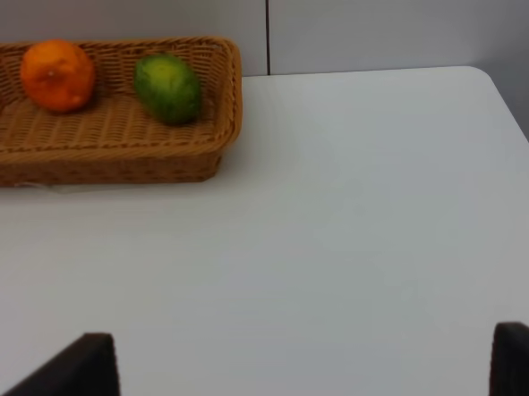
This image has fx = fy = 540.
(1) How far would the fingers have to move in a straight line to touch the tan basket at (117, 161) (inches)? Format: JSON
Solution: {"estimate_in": 15.7}
